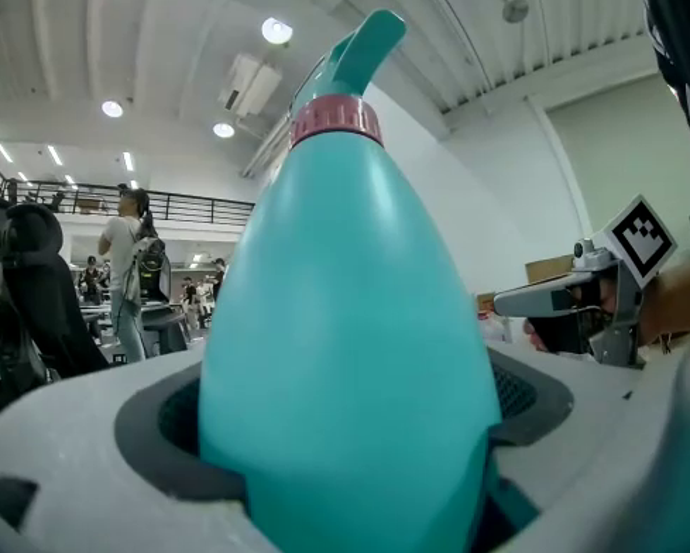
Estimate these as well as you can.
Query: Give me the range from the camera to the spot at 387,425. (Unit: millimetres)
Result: ~45 mm.
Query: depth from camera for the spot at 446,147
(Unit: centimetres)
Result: ~211.1 cm.
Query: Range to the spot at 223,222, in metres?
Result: ~5.662 m.
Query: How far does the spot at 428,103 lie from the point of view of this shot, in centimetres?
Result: ~166.0 cm.
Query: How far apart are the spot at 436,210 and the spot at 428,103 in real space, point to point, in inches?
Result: ~49.1 in.
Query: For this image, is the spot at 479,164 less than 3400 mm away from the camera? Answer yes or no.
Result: Yes.
